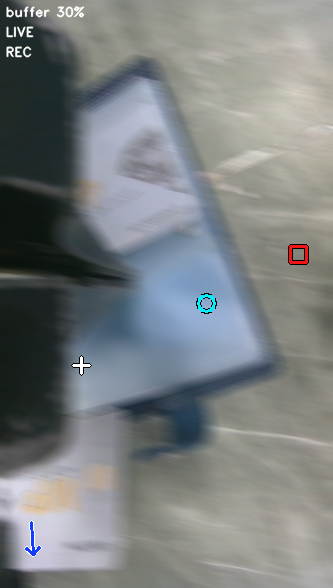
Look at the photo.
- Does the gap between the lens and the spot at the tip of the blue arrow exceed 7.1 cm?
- Yes.
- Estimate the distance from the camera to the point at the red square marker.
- About 13 cm.
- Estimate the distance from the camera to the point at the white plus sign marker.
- About 16 cm.
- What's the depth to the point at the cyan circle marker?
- About 14 cm.
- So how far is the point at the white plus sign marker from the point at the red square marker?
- About 12 cm.
